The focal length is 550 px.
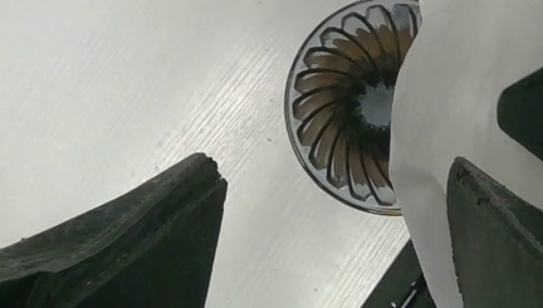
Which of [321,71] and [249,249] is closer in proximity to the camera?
[321,71]

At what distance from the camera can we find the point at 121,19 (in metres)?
0.44

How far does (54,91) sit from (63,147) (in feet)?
0.15

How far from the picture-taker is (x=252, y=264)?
0.44 meters

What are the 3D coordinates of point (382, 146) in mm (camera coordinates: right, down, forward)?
(67, -5, 322)

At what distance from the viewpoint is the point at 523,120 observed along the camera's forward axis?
151mm

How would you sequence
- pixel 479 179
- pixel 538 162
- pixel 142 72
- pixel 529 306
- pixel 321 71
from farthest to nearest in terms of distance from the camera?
pixel 142 72
pixel 321 71
pixel 538 162
pixel 479 179
pixel 529 306

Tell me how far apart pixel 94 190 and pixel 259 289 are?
149 millimetres

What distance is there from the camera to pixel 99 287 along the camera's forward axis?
86mm

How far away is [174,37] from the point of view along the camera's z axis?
0.44 metres

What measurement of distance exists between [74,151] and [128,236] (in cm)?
37.6

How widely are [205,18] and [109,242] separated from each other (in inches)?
14.34

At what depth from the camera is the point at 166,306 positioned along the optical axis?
0.371 ft

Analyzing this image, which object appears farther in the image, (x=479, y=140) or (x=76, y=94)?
(x=76, y=94)

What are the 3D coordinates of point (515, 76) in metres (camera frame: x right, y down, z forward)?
(0.080, -0.025, 0.168)

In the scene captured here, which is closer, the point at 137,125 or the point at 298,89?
the point at 298,89

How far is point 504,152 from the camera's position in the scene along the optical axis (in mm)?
170

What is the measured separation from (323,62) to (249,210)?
0.535 feet

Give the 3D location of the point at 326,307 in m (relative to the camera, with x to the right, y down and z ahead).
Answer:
(0.045, 0.120, 0.440)

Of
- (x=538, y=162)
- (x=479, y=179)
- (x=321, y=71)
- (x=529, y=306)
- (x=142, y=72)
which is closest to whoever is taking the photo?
(x=529, y=306)

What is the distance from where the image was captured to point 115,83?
44.3cm

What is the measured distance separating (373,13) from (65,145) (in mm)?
268

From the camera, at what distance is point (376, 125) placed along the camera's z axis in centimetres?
33.6
